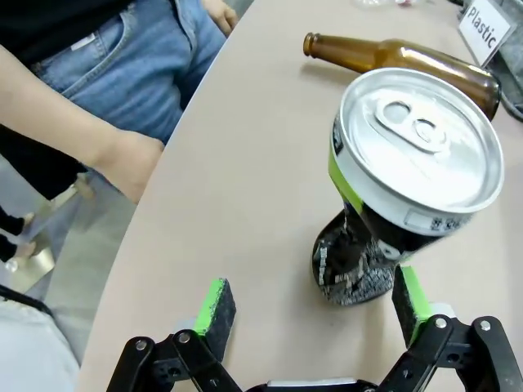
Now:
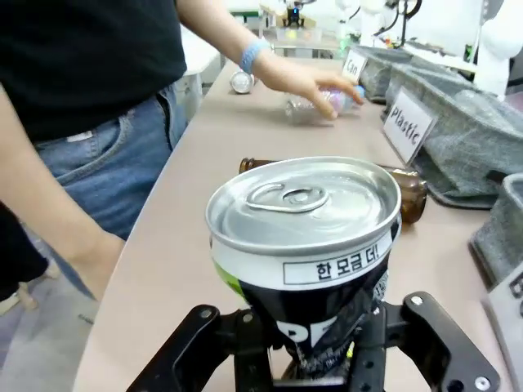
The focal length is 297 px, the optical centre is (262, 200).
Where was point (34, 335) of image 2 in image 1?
[90, 224]
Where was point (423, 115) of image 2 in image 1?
[501, 20]
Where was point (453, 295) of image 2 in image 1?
[514, 213]
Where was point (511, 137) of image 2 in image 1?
out of view
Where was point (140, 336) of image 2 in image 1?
[187, 210]
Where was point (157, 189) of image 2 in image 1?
[214, 64]
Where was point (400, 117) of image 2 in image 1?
[477, 18]
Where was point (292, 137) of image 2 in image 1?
[362, 20]
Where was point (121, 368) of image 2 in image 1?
[163, 243]
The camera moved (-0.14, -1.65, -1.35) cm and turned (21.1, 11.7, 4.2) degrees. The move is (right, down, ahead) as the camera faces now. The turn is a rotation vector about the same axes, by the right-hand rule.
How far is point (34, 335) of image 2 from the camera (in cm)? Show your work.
Match in image 1: (90, 224)
Lens distortion: too large to triangulate
Depth by eye: about 95.9 cm
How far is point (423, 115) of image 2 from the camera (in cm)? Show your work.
Match in image 1: (501, 20)
Lens distortion: too large to triangulate
Depth by eye: about 34.3 cm
